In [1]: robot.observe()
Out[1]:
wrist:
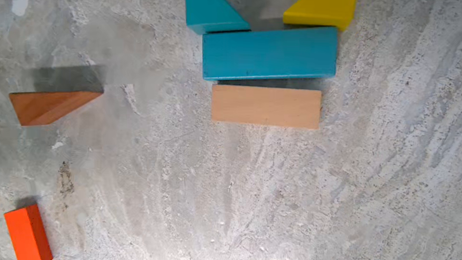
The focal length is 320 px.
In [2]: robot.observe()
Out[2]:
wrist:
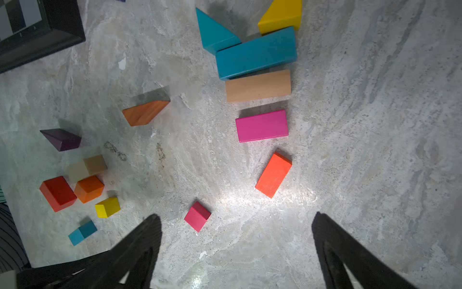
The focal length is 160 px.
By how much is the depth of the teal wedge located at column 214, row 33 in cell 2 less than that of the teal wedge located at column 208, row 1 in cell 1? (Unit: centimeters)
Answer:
3.2 cm
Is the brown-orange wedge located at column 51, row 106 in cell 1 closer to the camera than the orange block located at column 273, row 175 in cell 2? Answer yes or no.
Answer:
no
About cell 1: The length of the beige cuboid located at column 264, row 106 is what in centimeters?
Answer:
7.4 cm
